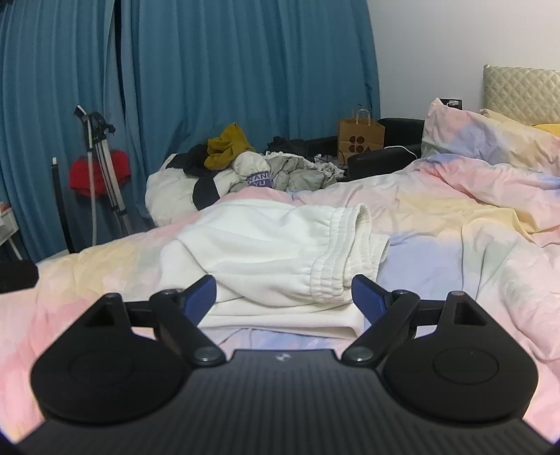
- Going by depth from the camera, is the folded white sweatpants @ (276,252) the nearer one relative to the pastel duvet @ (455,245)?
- yes
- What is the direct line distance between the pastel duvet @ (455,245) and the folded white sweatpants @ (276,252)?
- 349 millimetres
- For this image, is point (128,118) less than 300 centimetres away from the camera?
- yes
